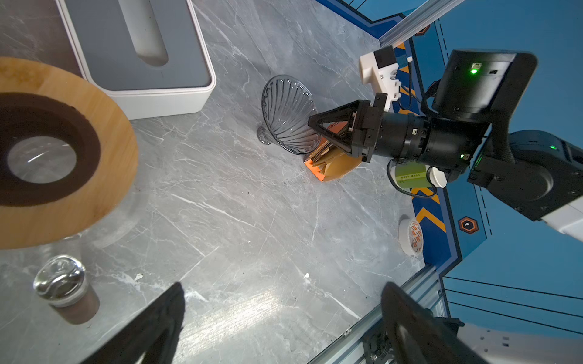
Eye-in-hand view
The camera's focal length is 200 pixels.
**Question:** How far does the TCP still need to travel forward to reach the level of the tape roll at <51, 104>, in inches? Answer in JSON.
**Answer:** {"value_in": 2.6}

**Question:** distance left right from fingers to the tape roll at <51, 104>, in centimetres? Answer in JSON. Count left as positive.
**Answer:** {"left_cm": 13.6}

